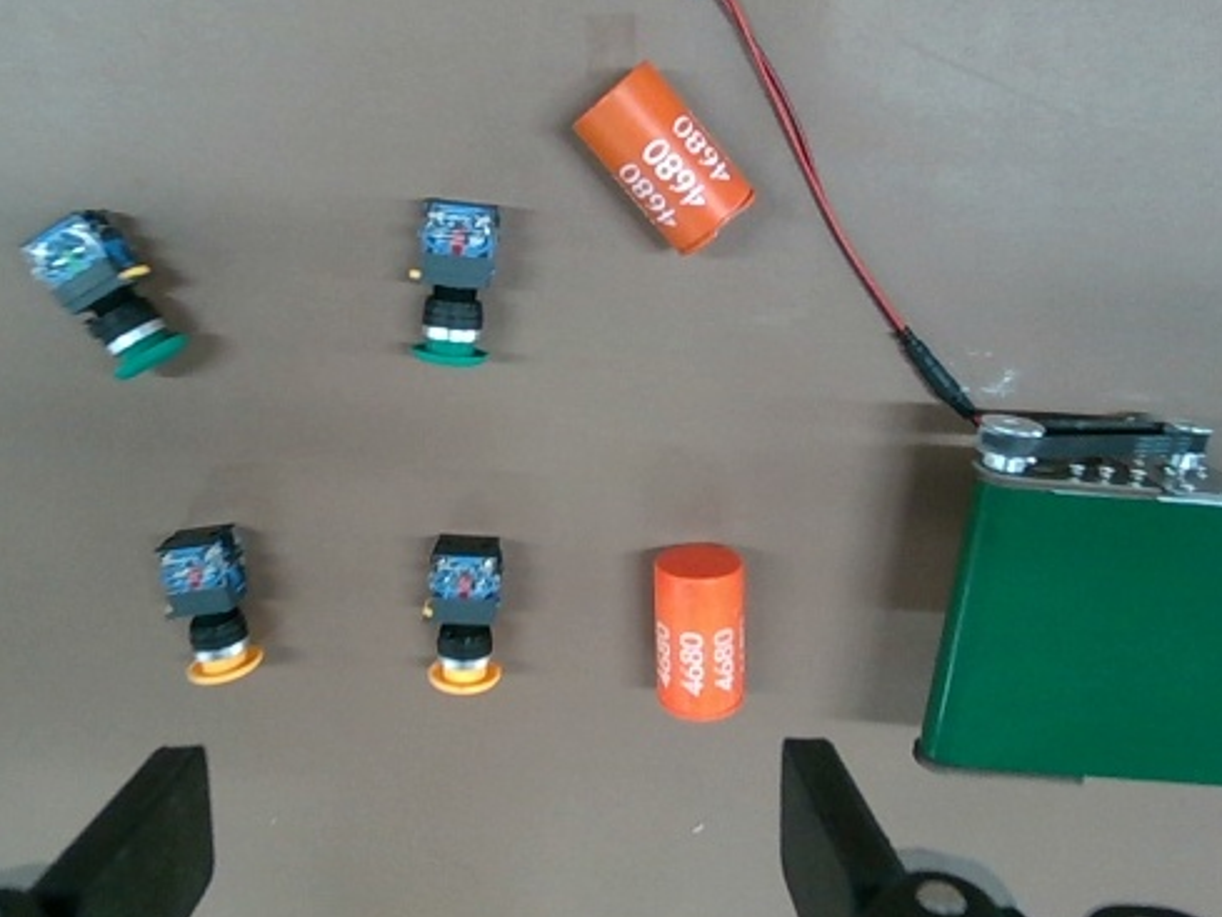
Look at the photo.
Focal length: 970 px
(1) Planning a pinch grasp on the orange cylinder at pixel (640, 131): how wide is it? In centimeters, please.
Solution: 4.4cm
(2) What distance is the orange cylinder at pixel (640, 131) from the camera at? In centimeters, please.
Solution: 42.3cm
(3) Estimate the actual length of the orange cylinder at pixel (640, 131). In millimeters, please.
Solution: 76mm
